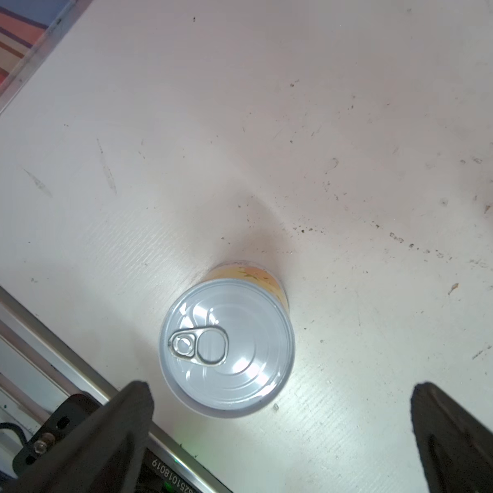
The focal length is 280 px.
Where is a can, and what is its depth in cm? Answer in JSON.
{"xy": [228, 337], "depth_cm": 15.1}
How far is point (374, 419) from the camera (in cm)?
22.3
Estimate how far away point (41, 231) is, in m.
0.202
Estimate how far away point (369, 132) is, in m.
0.206
